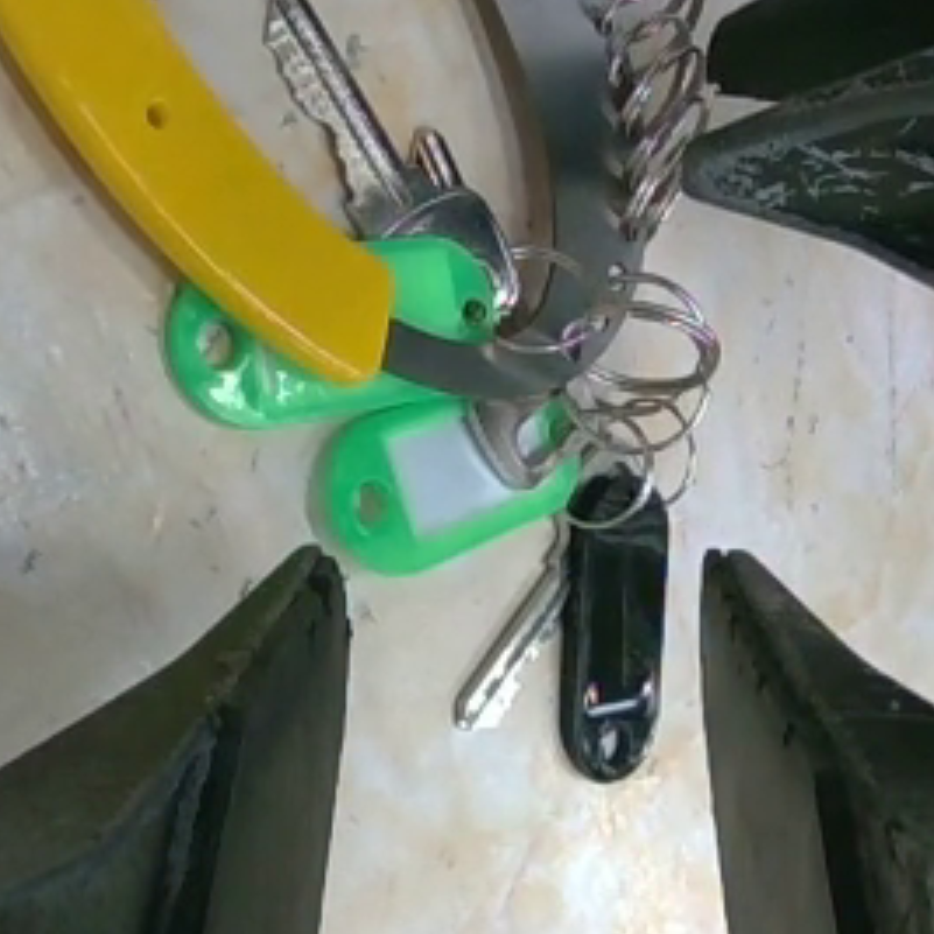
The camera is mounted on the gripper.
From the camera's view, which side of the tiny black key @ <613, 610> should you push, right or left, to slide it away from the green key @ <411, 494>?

left

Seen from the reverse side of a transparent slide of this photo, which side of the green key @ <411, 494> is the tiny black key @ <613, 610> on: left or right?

left

